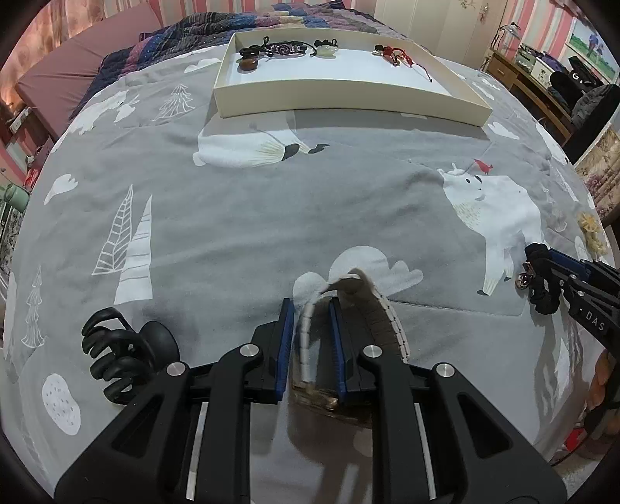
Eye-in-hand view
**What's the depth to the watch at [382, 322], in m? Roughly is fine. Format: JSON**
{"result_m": 0.11}

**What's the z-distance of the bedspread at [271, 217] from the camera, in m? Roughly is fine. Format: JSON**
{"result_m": 0.15}

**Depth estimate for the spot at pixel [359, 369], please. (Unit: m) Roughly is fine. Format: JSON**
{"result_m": 0.07}

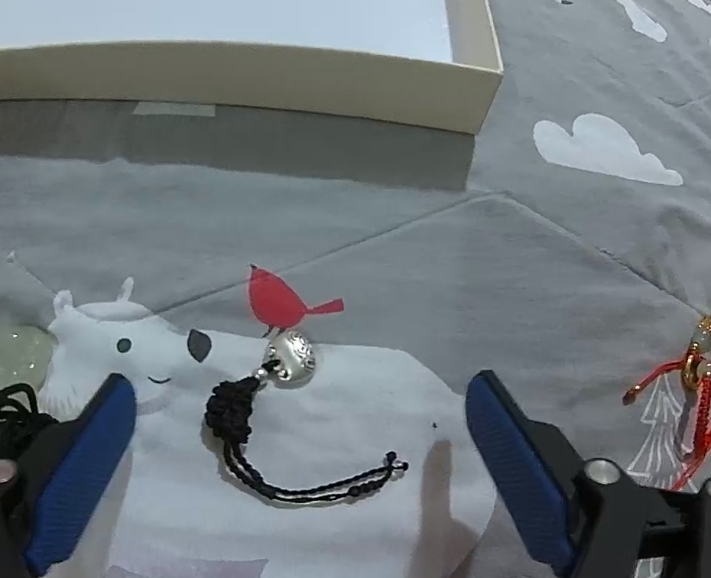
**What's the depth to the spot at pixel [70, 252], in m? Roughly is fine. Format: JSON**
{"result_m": 0.14}

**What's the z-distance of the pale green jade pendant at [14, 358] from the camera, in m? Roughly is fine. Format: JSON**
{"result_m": 0.12}

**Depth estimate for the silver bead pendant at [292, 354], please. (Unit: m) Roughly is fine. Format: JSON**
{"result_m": 0.14}

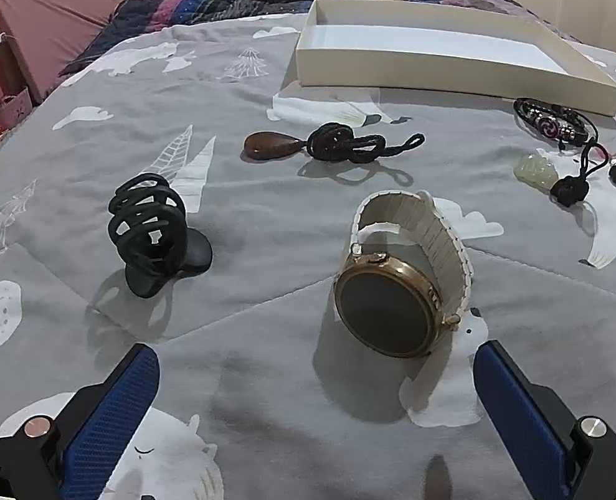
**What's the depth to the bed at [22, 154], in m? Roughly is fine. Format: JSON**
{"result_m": 0.28}

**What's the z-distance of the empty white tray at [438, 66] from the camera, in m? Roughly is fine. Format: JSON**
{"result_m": 0.28}

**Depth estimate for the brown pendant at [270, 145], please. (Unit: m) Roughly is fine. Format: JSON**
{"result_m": 0.24}

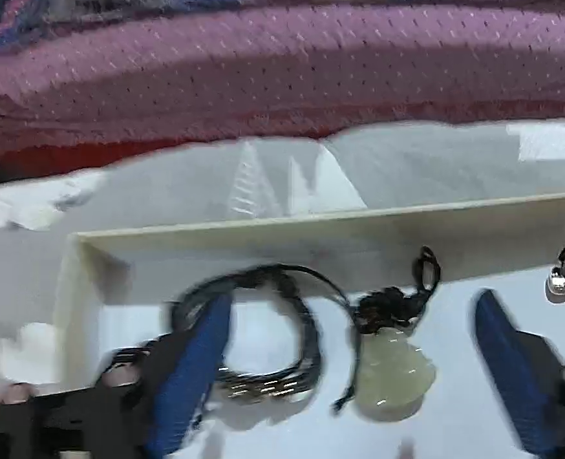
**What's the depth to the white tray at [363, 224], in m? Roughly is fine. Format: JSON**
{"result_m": 0.17}

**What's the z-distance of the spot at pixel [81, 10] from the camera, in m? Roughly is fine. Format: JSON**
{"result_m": 0.80}

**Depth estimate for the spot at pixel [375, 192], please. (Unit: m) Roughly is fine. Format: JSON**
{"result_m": 0.20}

